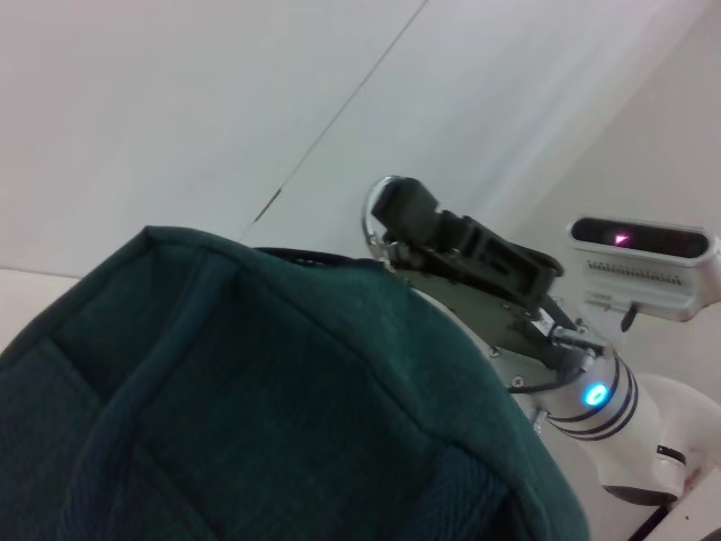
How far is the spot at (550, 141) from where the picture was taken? 1467 millimetres
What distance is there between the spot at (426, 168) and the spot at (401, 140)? 146 millimetres
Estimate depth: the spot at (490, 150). 1196 millimetres
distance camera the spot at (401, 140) 875 millimetres
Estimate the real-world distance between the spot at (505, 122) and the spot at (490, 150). 63 millimetres
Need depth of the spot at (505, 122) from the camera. 1149 millimetres
